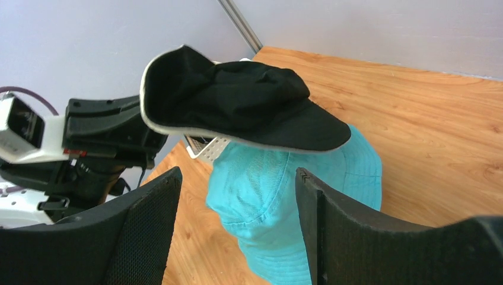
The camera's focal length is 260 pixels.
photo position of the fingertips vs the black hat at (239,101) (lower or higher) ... lower
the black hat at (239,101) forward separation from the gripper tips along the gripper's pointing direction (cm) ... 8.5
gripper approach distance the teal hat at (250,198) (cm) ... 4.6
